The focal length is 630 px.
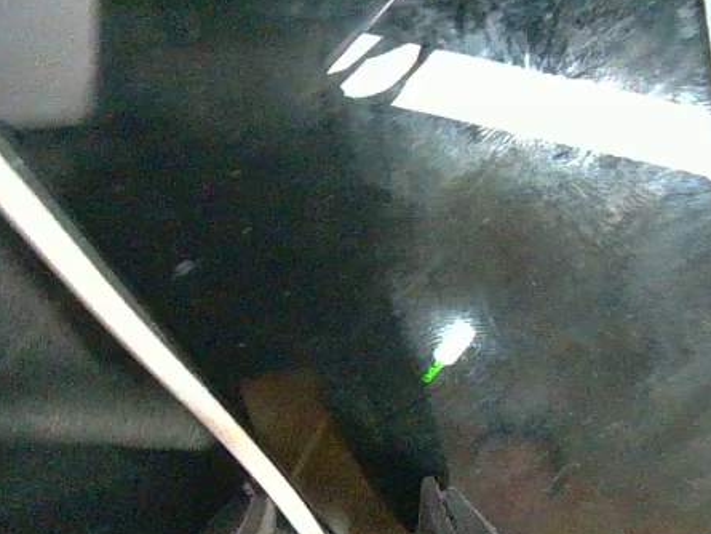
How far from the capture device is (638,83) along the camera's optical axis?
7.6cm

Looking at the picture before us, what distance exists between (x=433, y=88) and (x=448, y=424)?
0.149 ft

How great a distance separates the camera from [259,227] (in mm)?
71

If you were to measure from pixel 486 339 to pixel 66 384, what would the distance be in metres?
0.053

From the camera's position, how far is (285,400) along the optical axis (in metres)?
0.079

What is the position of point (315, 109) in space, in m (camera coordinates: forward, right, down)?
(0.067, -0.004, -0.017)

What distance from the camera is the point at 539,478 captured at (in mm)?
97

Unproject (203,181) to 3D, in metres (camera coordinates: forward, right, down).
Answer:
(0.067, -0.016, -0.009)

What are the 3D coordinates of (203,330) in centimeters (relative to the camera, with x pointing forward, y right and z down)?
(7.4, -1.8, 0.7)

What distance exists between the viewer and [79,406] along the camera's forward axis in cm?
7.5

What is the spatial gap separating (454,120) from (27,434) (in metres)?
0.061

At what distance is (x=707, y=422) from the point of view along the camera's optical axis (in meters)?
0.104

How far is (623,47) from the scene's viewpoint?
7.3 centimetres

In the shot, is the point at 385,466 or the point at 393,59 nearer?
the point at 393,59

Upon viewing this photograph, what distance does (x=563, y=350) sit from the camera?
88mm

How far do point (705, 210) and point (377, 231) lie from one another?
0.047 m

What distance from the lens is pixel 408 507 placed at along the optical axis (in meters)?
0.092

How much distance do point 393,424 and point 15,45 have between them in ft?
0.204
